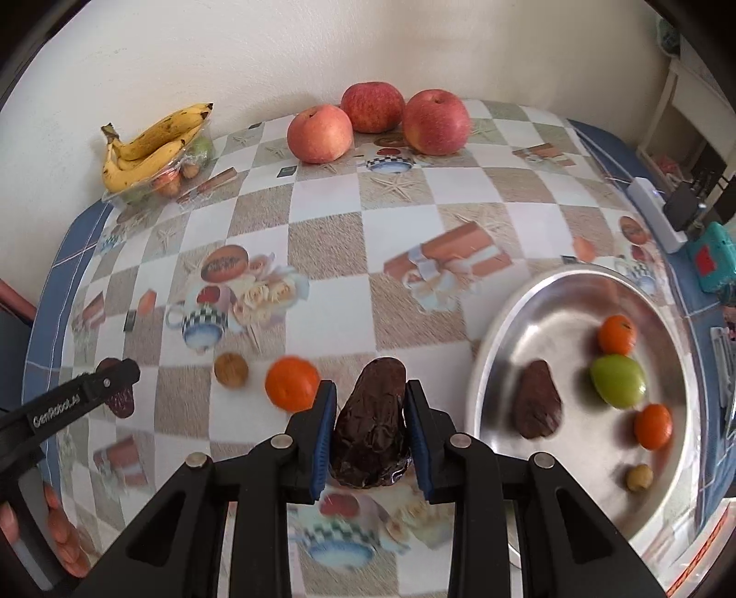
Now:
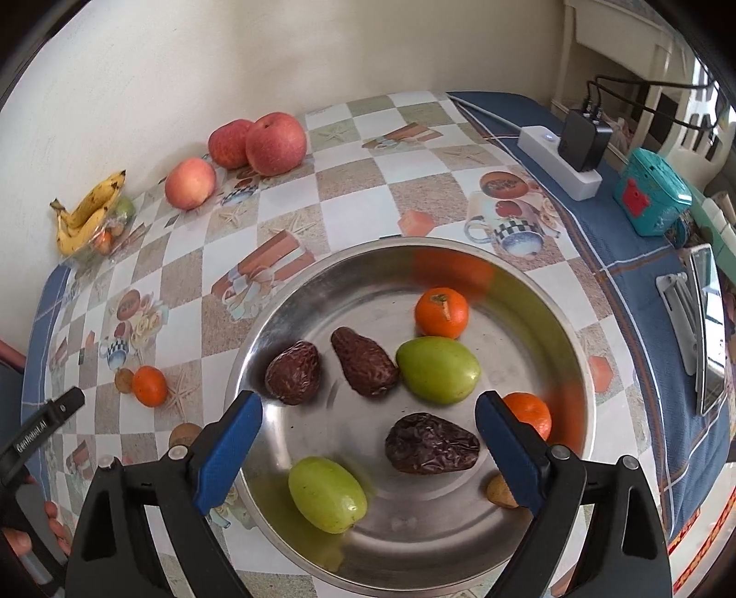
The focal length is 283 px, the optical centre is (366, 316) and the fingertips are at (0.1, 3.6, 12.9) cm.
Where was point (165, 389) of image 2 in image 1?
[316, 389]
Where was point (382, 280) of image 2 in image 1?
[573, 298]
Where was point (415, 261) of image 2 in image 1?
[602, 288]
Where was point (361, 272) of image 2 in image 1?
[567, 288]
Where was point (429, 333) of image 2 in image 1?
[613, 352]
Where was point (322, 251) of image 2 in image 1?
[518, 256]
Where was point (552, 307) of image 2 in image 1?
[675, 343]
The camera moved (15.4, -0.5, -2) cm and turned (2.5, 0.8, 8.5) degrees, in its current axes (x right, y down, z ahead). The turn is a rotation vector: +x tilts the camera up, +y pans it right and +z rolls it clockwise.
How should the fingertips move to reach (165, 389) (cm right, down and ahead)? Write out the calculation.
Same point in image 1: (316, 389)
Lens distortion: too large to triangulate
Depth ≈ 19.8 cm
Right of the camera ≈ -17.9 cm
Down from the camera ≈ 6.5 cm
Offset = (right, down, depth) − fingertips = (-17.9, 6.5, 19.8) − (0.1, 3.6, 12.9) = (-18.0, 2.9, 6.9) cm
Between the fingers? no
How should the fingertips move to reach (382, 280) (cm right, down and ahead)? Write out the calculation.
Same point in image 1: (573, 298)
Lens distortion: too large to triangulate
Depth ≈ 20.6 cm
Right of the camera = (x − centre x) × depth / focal length = (382 − 366) × 20.6 / 283 = 1.2 cm
Down from the camera = (y − centre y) × depth / focal length = (280 − 316) × 20.6 / 283 = -2.6 cm
Offset = (right, down, depth) − fingertips = (1.2, -2.6, 20.6) − (0.1, 3.6, 12.9) = (1.1, -6.2, 7.7) cm
Between the fingers? no
